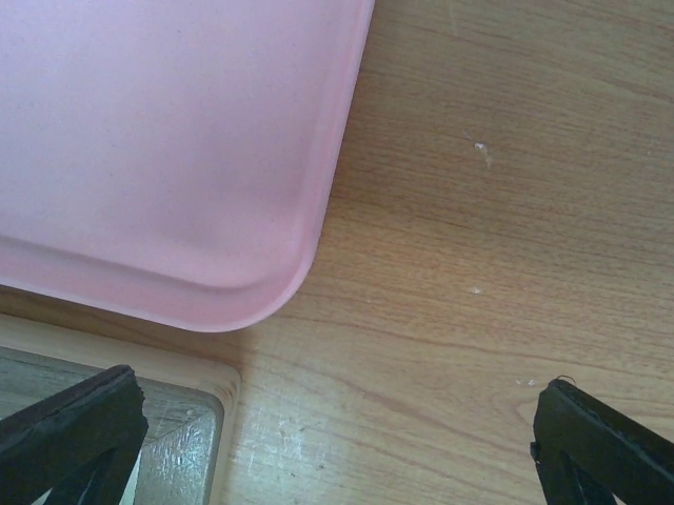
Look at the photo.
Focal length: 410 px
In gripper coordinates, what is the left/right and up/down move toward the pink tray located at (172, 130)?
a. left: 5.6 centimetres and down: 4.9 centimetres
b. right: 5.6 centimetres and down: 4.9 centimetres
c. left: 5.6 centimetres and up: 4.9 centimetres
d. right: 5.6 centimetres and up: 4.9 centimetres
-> c
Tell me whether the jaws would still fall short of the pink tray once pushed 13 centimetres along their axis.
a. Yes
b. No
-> b
